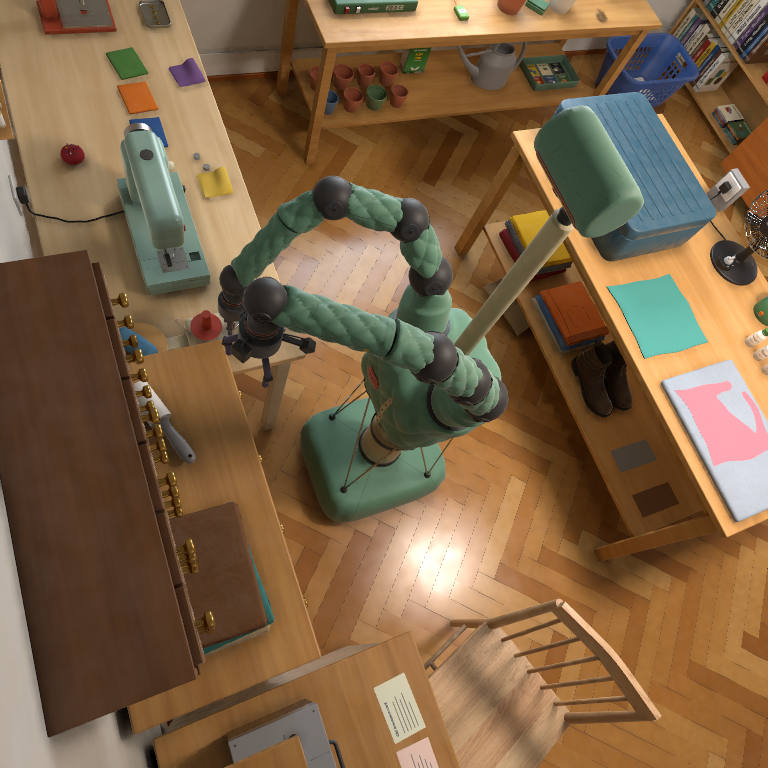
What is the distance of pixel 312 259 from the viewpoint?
9.877ft

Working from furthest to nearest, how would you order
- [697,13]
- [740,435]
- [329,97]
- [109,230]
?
[697,13]
[329,97]
[740,435]
[109,230]

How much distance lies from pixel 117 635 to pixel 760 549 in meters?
3.067

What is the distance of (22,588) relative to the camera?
797 mm

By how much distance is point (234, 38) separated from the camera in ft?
10.243

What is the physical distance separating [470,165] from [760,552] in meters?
2.430

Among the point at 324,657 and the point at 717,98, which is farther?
the point at 717,98

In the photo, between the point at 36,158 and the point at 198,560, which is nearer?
the point at 198,560

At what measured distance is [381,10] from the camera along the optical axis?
2681 mm

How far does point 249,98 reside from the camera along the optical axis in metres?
3.304

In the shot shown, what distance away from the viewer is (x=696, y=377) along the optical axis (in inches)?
88.57

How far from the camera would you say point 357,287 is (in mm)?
3011

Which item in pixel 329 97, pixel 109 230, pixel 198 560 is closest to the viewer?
pixel 198 560

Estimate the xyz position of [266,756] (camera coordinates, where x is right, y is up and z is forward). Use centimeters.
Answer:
(-19.6, -62.1, 105.9)

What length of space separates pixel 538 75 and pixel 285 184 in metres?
1.615

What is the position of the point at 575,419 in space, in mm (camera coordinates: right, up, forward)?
(828, -153, 2746)

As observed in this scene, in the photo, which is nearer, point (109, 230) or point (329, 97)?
point (109, 230)

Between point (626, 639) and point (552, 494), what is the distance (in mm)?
656

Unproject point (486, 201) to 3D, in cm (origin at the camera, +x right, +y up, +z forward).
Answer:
(46.5, 82.7, 288.0)

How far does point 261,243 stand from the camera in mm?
1528

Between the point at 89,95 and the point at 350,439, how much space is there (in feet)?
4.976

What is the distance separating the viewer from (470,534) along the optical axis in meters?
2.667

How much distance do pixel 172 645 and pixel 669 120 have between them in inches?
172.63
